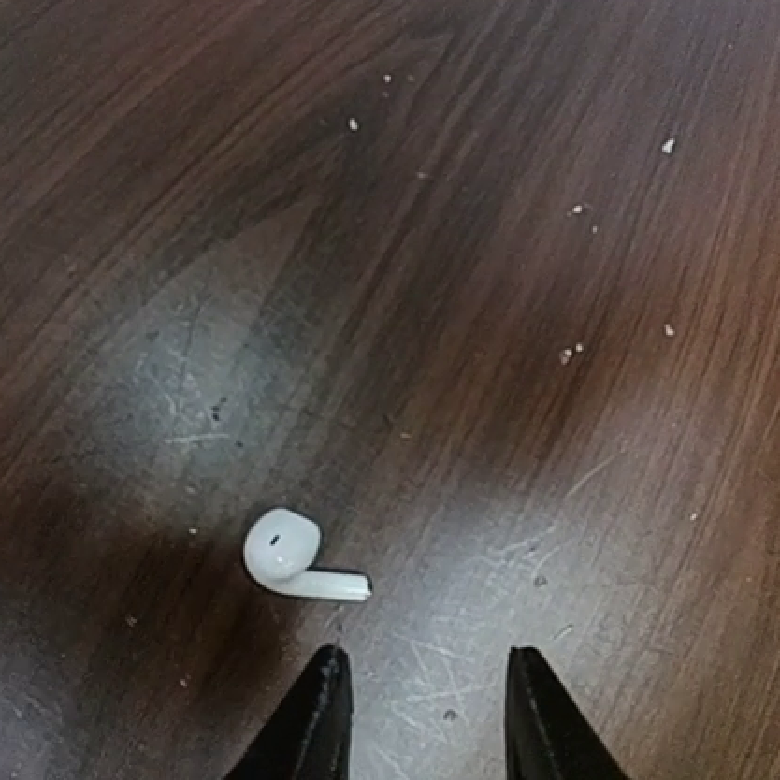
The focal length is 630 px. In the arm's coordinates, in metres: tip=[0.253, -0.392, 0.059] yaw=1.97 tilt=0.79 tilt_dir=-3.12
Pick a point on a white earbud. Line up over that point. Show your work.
White earbud: pixel (283, 541)
Spot straight below the gripper: (354, 633)
Gap right in the image ≈ -0.019 m
Gap up in the image ≈ 0.022 m
Image right, in the arm's axes = (cos(yaw), sin(yaw)) = (cos(1.97), sin(1.97)) = (-0.389, 0.921)
Image up, in the arm's axes = (-sin(yaw), cos(yaw)) = (-0.921, -0.389)
Move = gap right × image right + gap up × image up = -0.019 × (-0.389, 0.921) + 0.022 × (-0.921, -0.389) = (-0.013, -0.026) m
Goal = tip + move = (0.253, -0.392) + (-0.013, -0.026) = (0.240, -0.418) m
Distance to move = √((-0.013)² + (-0.026)²) = 0.029 m
Lined up before the move (within 0.02 m)? 0.029 ≥ 0.02, so no
